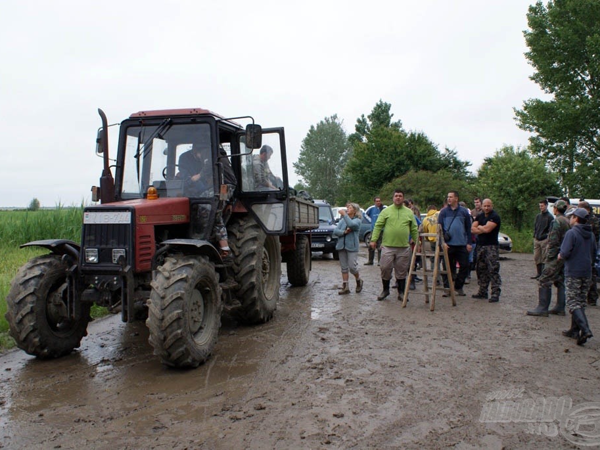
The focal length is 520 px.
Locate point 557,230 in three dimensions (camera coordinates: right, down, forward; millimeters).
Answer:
(4049, 82, 8233)

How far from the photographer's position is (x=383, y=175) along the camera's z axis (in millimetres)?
38025

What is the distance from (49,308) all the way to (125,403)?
5.58 feet

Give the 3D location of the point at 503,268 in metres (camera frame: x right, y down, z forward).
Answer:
(6.02, 1.28, 15.45)

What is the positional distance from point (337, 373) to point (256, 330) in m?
2.15

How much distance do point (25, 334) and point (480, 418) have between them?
175 inches

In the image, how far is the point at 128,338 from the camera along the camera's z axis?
6764 mm

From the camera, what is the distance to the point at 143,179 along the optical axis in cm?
669

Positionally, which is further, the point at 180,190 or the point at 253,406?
the point at 180,190

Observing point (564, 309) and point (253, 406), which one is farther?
point (564, 309)

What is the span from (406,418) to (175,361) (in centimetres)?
231

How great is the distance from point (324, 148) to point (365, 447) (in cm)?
6227

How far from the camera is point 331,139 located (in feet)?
213

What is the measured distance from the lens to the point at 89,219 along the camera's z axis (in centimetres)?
554

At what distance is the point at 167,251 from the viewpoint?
5.69 metres

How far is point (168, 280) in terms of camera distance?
5.14 meters

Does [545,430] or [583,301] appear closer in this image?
[545,430]

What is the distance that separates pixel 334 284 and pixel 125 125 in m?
6.32

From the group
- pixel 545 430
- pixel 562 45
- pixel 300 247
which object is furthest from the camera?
pixel 562 45

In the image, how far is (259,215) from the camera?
7.70 metres

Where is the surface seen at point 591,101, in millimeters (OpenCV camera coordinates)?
(13826, -5871, 24901)

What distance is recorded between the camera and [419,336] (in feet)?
22.8

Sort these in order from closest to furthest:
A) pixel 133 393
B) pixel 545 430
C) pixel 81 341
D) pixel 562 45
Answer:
1. pixel 545 430
2. pixel 133 393
3. pixel 81 341
4. pixel 562 45
